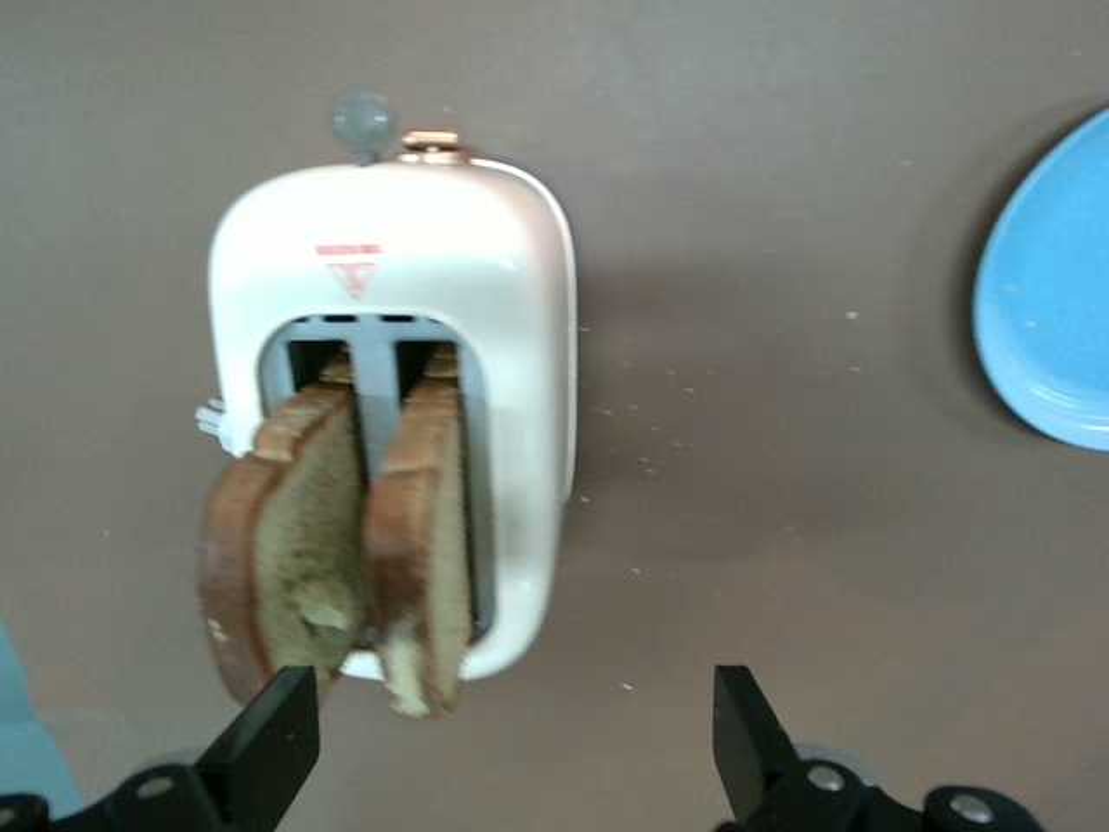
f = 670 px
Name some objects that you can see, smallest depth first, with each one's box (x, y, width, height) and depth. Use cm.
1. bread slice: [364, 347, 107, 371], 21.2 cm
2. bread slice: [199, 373, 170, 329], 21.7 cm
3. white toaster: [198, 94, 379, 584], 23.1 cm
4. light blue object: [974, 111, 135, 340], 37.2 cm

